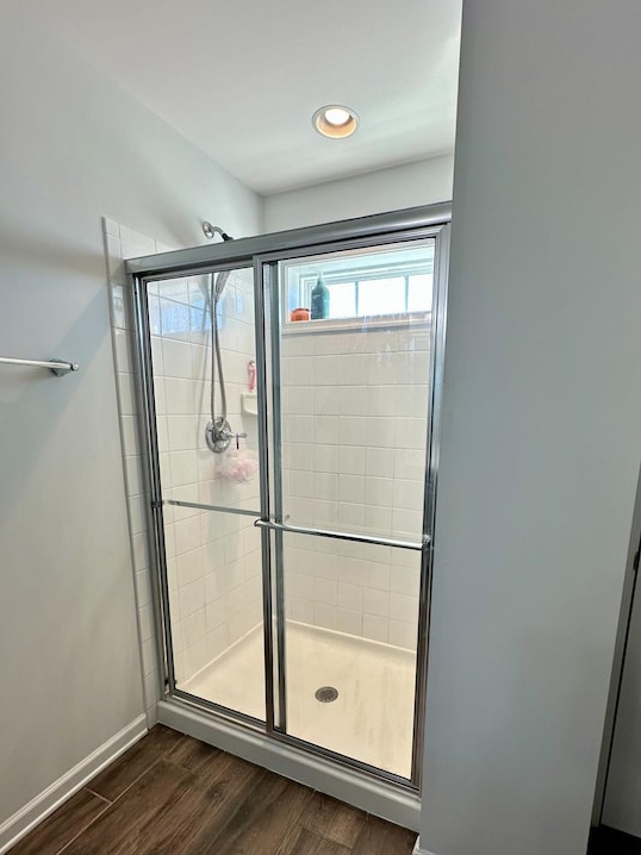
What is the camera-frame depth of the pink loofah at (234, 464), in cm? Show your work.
Opposite edges: (215, 465), (258, 465)
Real size across the line of sight ≈ 21.1 cm
Size in pixels = 258 - 215 = 43 px
Focal length ≈ 420 px
Distance = focal length · real size / size in pixels = 420 · 21.1 / 43 = 206.1 cm
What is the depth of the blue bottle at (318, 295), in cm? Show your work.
Opposite edges: (320, 276), (318, 319)
Real size across the line of sight ≈ 20.0 cm
Size in pixels = √((320 - 318)² + (319 - 276)²) = 43 px
Distance = focal length · real size / size in pixels = 420 · 20.0 / 43 = 195.3 cm
